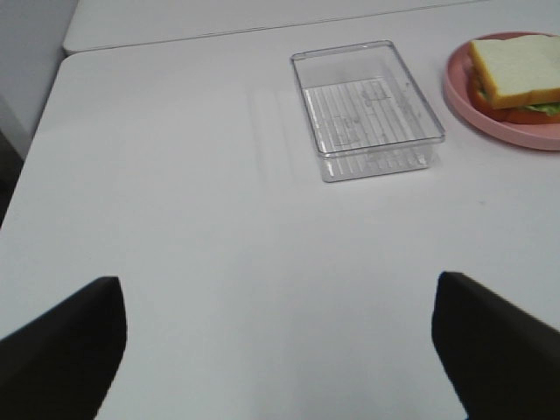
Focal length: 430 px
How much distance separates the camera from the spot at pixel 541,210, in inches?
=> The spot at pixel 541,210 sits about 17.0 in away.
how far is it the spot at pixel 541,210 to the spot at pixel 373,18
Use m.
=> Looks like 0.407 m.
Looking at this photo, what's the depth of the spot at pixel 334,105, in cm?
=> It's about 56.0 cm away.
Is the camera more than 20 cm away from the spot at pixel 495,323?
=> no
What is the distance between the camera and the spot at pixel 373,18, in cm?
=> Around 69.2 cm.
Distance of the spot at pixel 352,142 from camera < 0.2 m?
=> no
